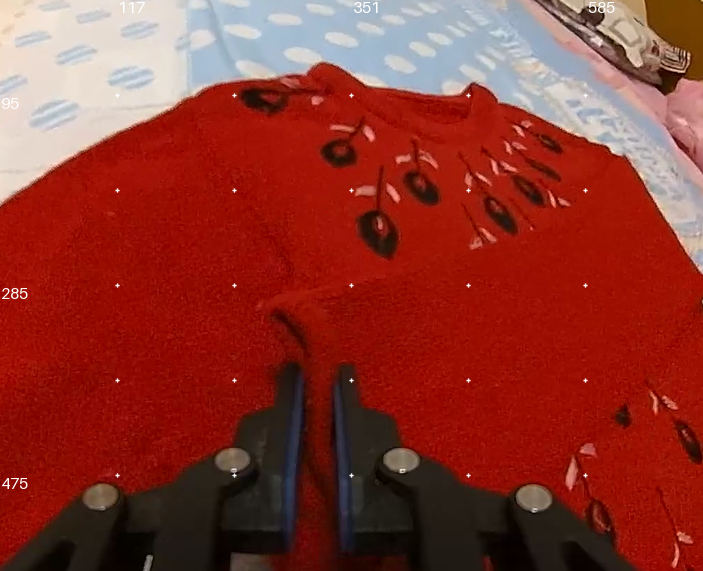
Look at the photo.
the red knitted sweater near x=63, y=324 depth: 126 millimetres
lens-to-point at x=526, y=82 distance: 425 millimetres
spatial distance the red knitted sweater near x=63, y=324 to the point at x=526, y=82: 494 millimetres
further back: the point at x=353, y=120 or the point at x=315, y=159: The point at x=353, y=120
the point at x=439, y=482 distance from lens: 72 millimetres
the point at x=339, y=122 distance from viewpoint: 244 millimetres
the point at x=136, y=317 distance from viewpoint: 138 millimetres
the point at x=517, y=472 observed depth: 143 millimetres
